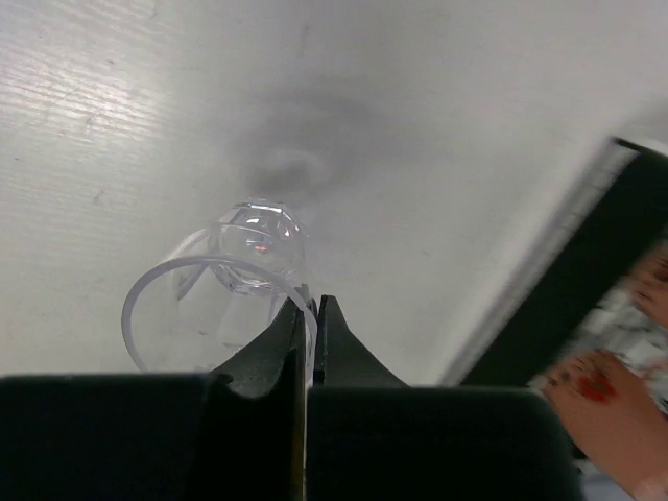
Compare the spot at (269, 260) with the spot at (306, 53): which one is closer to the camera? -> the spot at (306, 53)
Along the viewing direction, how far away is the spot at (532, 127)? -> 24.9 cm
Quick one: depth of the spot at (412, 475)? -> 2.9 cm
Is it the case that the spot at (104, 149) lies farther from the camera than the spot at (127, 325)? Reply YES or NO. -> NO
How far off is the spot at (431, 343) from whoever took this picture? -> 35.0 cm
